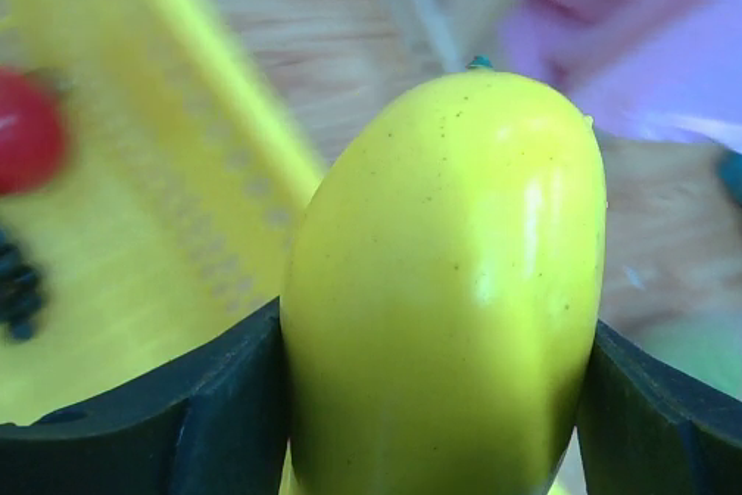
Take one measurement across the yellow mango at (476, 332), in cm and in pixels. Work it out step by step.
Physical size ≈ 6.2 cm
Endpoints: (282, 326), (594, 336)
Size in the image = √((594 - 282)² + (336 - 326)²) = 312 px
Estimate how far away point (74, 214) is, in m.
0.396
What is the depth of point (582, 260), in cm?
10.5
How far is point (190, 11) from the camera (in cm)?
22.8
